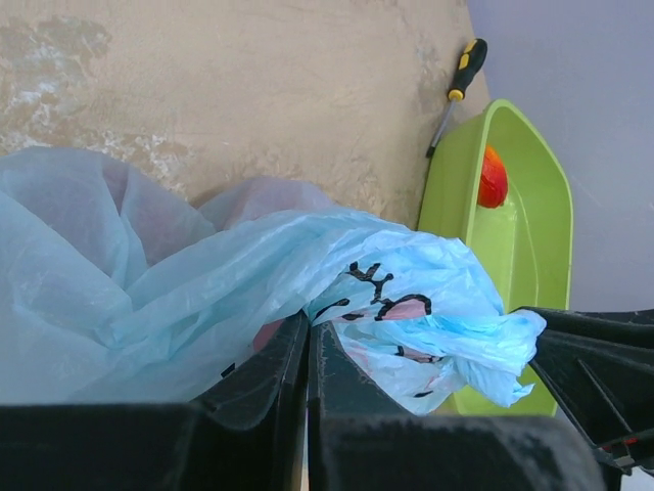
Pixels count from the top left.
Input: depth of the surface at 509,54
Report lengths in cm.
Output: 60.8 cm
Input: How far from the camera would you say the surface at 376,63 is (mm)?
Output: 453 mm
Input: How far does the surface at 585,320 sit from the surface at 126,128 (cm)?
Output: 30.4 cm
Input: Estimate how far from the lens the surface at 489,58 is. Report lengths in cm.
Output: 62.7 cm
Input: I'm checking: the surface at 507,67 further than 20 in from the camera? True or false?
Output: True
